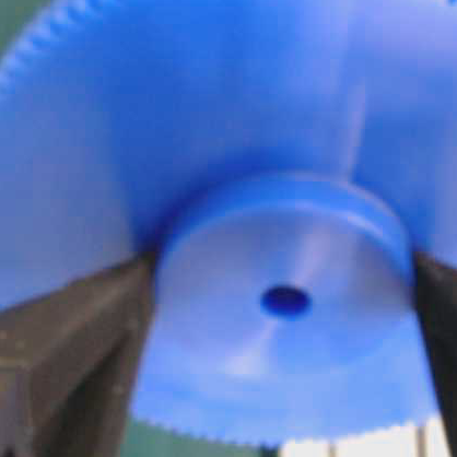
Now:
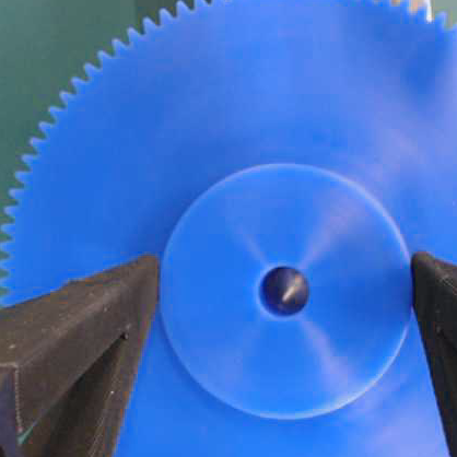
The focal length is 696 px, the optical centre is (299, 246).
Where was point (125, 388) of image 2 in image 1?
on the gripper
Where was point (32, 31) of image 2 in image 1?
out of view
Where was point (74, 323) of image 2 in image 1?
on the gripper
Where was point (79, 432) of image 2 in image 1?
on the gripper
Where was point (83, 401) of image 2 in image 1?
on the gripper
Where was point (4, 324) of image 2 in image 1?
on the gripper
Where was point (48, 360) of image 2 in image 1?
on the gripper
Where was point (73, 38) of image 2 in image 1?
out of view
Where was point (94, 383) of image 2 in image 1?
on the gripper
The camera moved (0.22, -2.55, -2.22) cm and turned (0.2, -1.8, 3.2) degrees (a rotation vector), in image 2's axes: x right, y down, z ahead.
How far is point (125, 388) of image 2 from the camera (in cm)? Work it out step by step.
Same point in image 1: it moves with the camera, so can't triangulate
Estimated depth ≈ 14.3 cm
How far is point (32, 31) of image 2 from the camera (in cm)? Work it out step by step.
Same point in image 1: out of view, so can't triangulate
Estimated depth ≈ 25.7 cm
